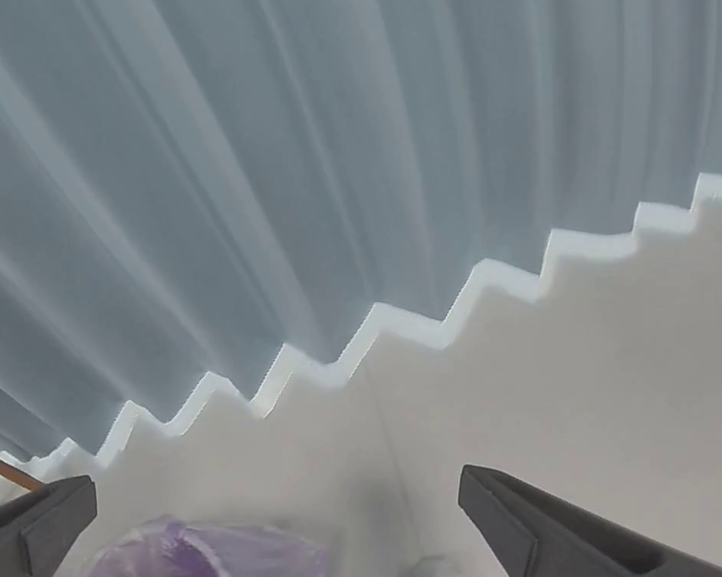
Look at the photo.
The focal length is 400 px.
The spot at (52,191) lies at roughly 46.3 cm from the camera.
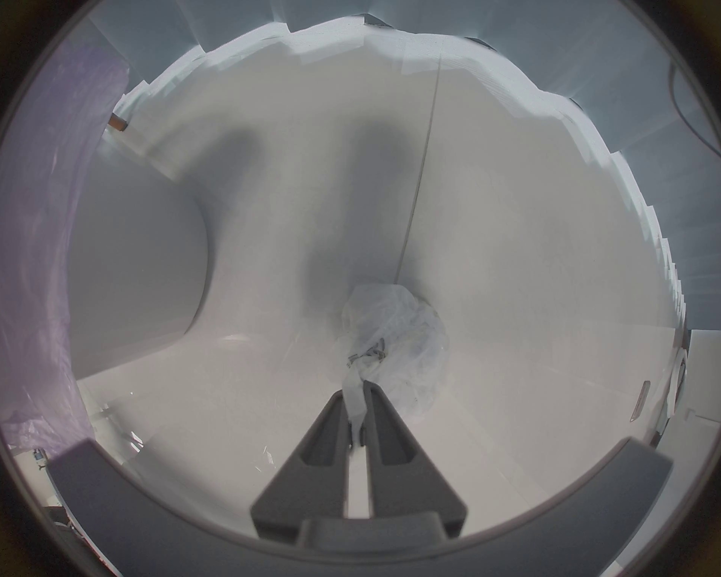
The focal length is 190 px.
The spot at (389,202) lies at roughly 16.0 cm from the camera.
